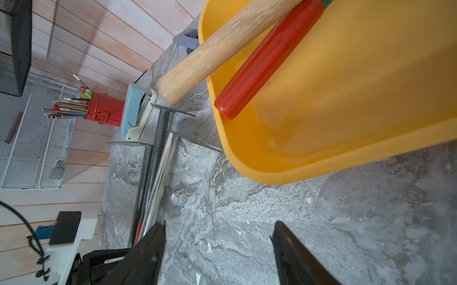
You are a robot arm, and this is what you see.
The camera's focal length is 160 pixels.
Input: How far vertically does the red grip at column 288, row 33 sit from the gripper's forward line, in the gripper's own frame?
(A) up 10.3 cm
(B) down 10.3 cm
Output: (A)
Input: is the red grip at column 288, row 33 left of the jaws
(A) No
(B) Yes
Output: (A)
Input: Tell me the distance from the viewpoint to the red grip at column 288, row 33.
(A) 25.5 cm
(B) 6.4 cm
(C) 12.8 cm
Output: (C)
